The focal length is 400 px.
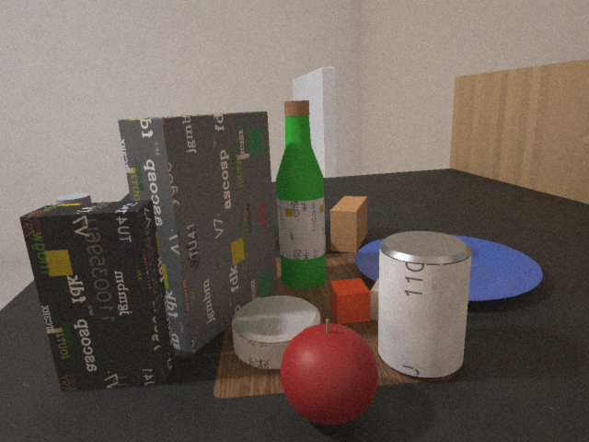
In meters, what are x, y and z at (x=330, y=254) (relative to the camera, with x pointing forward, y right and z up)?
(0.630, 0.057, -0.052)

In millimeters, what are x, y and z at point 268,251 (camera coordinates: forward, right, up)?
(490, -32, -37)

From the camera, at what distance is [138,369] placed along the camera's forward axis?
0.34 meters

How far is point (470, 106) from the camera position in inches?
47.95

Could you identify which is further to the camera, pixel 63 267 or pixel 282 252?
pixel 282 252

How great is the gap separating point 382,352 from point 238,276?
0.17 m

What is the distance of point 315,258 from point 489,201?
579mm

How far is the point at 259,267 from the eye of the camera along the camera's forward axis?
1.559ft

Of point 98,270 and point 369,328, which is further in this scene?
point 369,328

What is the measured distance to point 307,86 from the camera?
5.326 feet

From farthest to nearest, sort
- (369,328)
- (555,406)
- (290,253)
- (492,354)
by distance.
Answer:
(290,253), (369,328), (492,354), (555,406)

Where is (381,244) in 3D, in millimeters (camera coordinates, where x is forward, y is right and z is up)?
(349, 75, -20)

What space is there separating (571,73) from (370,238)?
23.58 inches

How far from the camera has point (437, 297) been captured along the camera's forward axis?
0.31 m

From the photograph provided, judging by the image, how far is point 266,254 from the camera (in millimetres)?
487

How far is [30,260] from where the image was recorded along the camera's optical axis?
312 millimetres

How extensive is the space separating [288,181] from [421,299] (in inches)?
8.87

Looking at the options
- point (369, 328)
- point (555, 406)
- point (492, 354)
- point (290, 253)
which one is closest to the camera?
point (555, 406)

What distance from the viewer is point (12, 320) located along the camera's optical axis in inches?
18.53

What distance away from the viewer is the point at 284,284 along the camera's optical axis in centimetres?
53.0

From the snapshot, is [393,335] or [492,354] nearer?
[393,335]

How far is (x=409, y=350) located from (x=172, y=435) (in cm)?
19.4

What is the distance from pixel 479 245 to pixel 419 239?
30.8 centimetres
